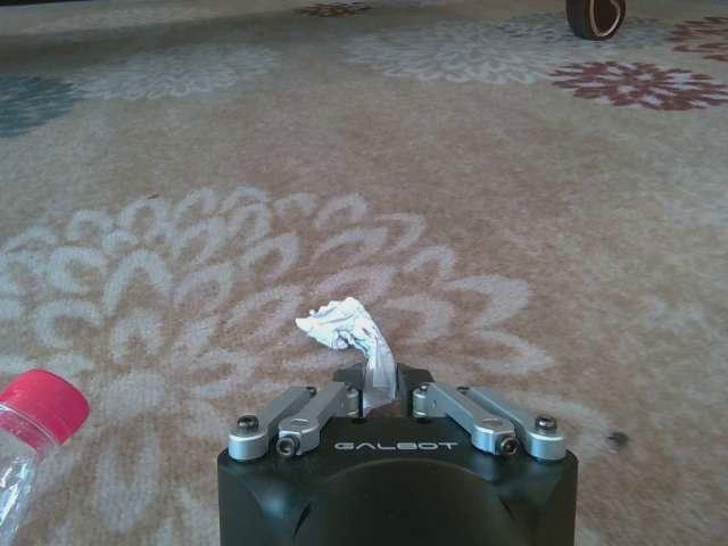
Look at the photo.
The bottle at pixel 34,423 has a depth from the camera of 0.169 m.
Of pixel 637,165 and the crumpled white paper scrap at pixel 341,323, the shallower in depth is the crumpled white paper scrap at pixel 341,323.
The scene depth at pixel 164,229 is 0.342 m.
Pixel 205,421 lies at roughly 0.210 m from the camera.
Pixel 324,304 has a depth from the camera of 0.271 m.
Pixel 408,100 is at a depth of 0.552 m.
